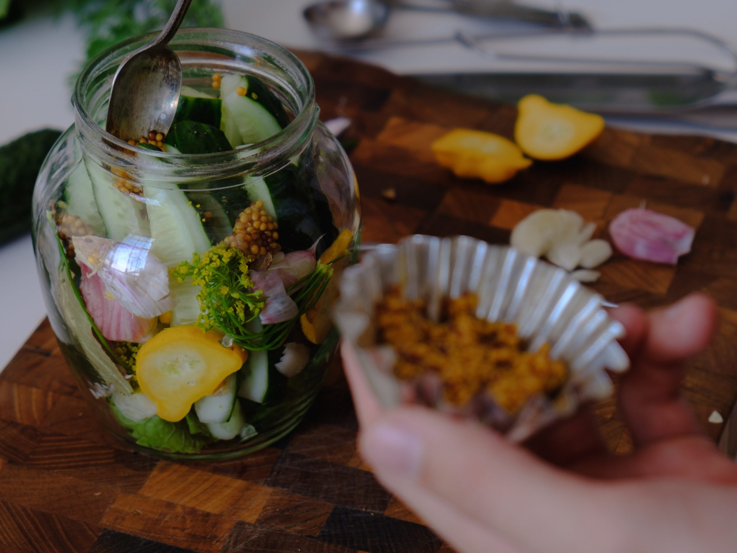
- Looking at the peeled garlic clove @ column 536, row 232, how wide is it? A rough figure will do.
- 0.02 metres
- How far does the red onion slice @ column 651, row 236 extend at its longest? A rough figure will do.
- 0.04 metres
- I'd like to know the width of the red onion slice @ column 651, row 236. A rough figure will do.
- 0.02 metres
- Tell me the width of the glass jar @ column 184, row 238 in the real world. A rough figure will do.
- 0.11 metres
